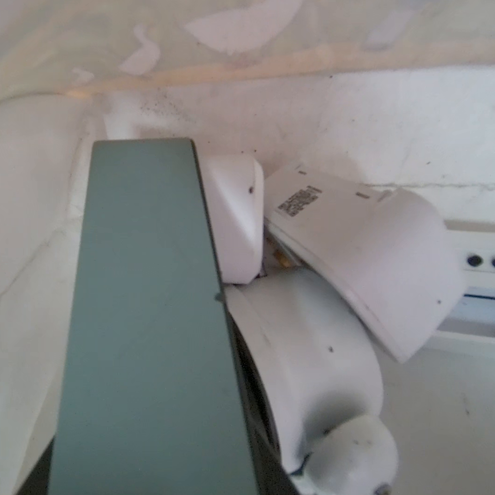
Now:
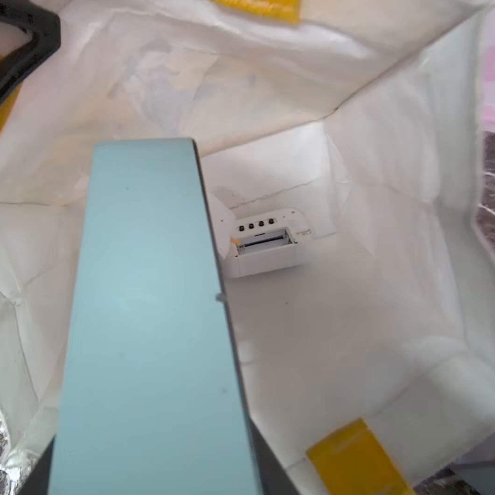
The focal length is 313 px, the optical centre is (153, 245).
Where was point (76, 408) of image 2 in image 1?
moved
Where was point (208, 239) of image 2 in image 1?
moved
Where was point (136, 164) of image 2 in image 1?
moved
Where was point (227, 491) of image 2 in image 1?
moved
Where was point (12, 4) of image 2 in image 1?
moved
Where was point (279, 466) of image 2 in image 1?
on the gripper
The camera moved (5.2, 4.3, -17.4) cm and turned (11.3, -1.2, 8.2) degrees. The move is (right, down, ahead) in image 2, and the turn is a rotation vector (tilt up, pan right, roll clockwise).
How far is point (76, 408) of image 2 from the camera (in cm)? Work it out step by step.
Match in image 1: it moved, so can't triangulate
Depth by eye ≈ 7.0 cm
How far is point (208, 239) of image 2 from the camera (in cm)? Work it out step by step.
Match in image 1: it moved, so can't triangulate
Depth by eye ≈ 9.5 cm
